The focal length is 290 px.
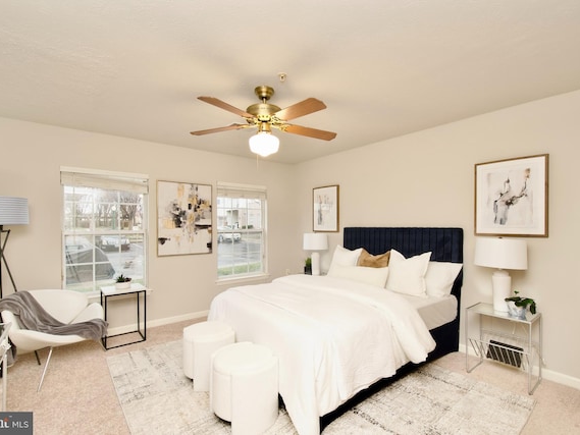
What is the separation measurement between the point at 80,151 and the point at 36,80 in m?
1.40

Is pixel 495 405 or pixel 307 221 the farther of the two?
pixel 307 221

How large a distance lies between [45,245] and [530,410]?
502cm

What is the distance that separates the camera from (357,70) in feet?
7.25

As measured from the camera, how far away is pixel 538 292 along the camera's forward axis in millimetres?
2801

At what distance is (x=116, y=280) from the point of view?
3.84 m

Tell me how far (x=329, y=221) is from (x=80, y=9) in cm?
404

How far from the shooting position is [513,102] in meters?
2.83

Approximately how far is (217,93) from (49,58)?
117 centimetres

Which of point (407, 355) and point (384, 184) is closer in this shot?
point (407, 355)

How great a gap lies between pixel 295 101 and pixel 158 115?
4.94 ft

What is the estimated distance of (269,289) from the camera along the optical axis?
322 cm

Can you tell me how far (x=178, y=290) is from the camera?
4345mm

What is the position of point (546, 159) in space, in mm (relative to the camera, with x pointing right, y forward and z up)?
(2409, 2739, 544)

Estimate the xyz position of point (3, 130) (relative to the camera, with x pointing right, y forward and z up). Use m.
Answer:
(-3.12, 3.14, 0.94)

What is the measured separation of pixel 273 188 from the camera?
5.41m

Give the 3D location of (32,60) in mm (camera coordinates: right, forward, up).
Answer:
(-1825, 2042, 1109)

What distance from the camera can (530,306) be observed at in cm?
270

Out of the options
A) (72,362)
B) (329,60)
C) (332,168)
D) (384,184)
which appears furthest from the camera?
(332,168)

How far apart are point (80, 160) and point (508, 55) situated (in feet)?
14.6

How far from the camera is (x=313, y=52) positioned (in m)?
1.97

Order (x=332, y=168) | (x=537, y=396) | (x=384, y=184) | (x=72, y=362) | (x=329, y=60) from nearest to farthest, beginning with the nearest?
(x=329, y=60) < (x=537, y=396) < (x=72, y=362) < (x=384, y=184) < (x=332, y=168)

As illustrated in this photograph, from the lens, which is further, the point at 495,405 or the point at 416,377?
the point at 416,377
